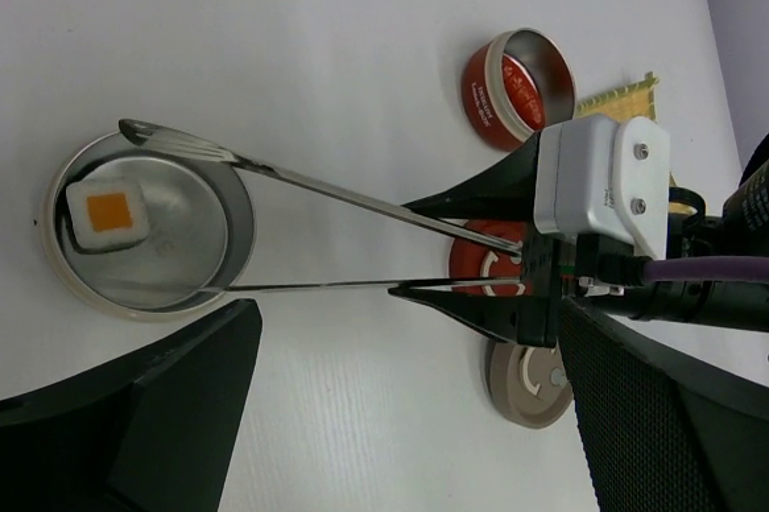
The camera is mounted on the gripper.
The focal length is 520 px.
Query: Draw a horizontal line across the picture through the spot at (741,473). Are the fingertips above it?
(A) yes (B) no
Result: A
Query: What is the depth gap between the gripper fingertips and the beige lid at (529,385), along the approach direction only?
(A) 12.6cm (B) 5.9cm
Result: A
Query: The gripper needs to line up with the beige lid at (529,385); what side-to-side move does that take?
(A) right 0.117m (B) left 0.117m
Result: A
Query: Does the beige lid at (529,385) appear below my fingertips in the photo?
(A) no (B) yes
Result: B
